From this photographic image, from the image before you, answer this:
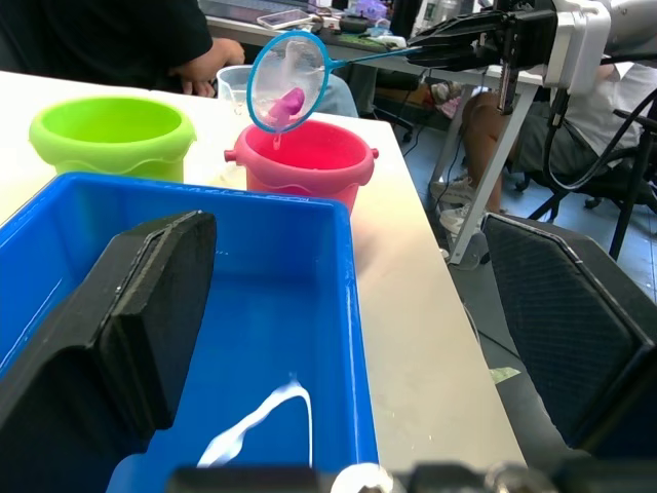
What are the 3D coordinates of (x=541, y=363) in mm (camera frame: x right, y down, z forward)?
(40, 22, 75)

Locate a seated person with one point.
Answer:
(114, 42)

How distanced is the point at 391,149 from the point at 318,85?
0.826 feet

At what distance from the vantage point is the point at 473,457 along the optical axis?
8.63 inches

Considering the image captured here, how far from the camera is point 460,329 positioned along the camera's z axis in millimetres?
303

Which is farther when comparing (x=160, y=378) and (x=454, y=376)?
(x=454, y=376)

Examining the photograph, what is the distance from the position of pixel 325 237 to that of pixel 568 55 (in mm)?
215

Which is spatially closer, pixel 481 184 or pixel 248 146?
pixel 248 146

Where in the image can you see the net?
(285, 103)

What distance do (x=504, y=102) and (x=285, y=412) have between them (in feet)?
0.939

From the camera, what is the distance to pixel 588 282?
64 mm

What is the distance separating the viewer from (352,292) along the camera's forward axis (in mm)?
210

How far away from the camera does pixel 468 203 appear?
5.169 feet

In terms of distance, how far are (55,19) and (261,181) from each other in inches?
32.13

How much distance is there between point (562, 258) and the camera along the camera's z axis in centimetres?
6.9

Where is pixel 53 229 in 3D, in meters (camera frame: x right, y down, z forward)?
(-0.166, -0.012, 0.242)

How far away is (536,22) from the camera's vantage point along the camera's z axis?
28.0 centimetres

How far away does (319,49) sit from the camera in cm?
30.5

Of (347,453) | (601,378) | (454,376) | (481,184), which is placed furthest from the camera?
(481,184)
